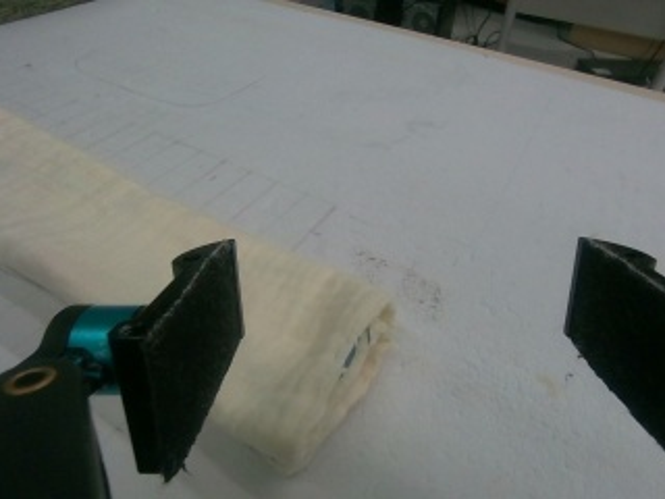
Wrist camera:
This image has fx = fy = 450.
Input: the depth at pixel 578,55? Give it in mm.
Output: 2119 mm
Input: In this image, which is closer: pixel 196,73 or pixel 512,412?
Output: Pixel 512,412
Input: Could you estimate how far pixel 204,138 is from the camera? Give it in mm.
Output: 294 mm
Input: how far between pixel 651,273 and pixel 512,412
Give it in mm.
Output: 103 mm
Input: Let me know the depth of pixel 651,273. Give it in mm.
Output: 77 mm
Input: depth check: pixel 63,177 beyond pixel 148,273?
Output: Yes
